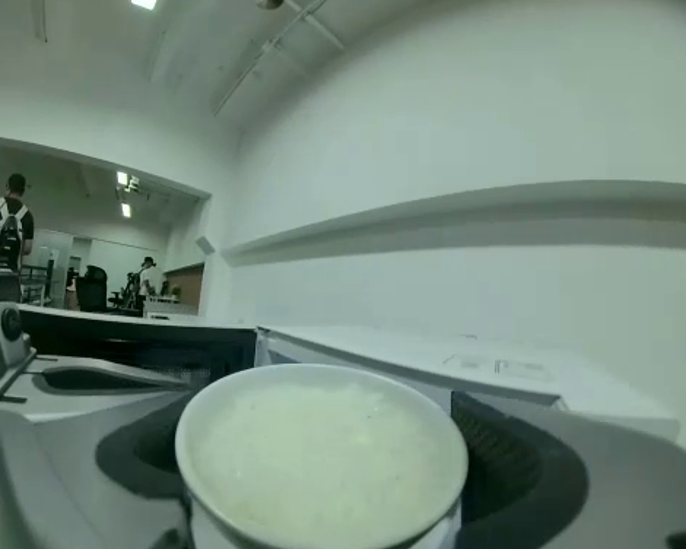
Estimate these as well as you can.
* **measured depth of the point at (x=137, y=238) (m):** 3.91
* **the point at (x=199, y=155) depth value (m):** 1.90
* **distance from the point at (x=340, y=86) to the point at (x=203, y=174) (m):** 1.62
